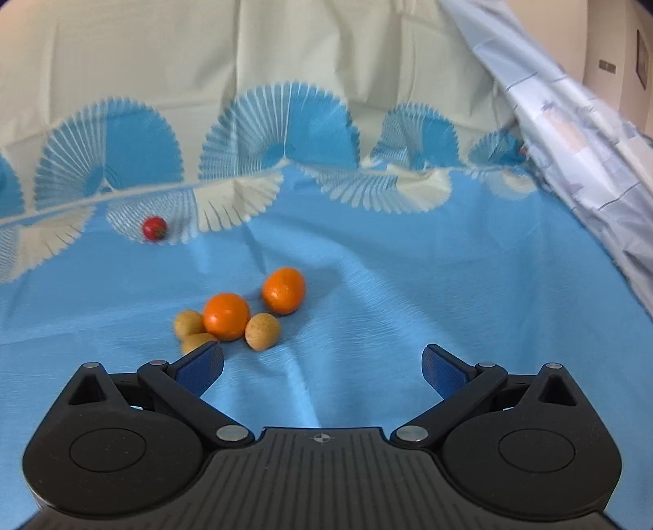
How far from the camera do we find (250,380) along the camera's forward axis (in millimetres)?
197

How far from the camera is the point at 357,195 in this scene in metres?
0.419

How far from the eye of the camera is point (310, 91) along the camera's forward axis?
429 millimetres

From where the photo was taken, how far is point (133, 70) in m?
0.320

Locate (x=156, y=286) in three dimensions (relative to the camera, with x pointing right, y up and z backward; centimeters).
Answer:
(-15.9, -1.2, -26.0)

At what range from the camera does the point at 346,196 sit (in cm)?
41.4

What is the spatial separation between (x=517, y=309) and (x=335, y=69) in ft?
1.439

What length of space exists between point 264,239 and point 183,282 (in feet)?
0.326

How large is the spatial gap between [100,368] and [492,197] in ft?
1.858

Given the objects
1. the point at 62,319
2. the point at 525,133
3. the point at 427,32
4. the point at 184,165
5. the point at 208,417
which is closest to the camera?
the point at 208,417

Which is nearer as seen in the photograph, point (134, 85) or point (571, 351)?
point (571, 351)

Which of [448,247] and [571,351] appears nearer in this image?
[571,351]

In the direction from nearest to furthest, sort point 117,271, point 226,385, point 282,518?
point 282,518
point 226,385
point 117,271

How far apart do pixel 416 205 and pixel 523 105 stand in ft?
1.302

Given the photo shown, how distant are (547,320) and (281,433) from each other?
0.964 feet

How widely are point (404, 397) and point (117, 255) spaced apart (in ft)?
1.067

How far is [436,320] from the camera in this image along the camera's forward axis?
0.251m

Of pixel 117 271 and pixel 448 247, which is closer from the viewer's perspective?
pixel 117 271

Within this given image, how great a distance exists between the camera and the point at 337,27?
396 mm

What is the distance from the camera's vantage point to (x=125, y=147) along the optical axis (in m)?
0.367

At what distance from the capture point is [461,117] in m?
0.577

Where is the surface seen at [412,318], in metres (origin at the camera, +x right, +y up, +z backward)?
(0.075, -0.038, -0.250)

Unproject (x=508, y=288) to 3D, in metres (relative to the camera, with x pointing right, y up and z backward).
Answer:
(0.204, -0.015, -0.293)
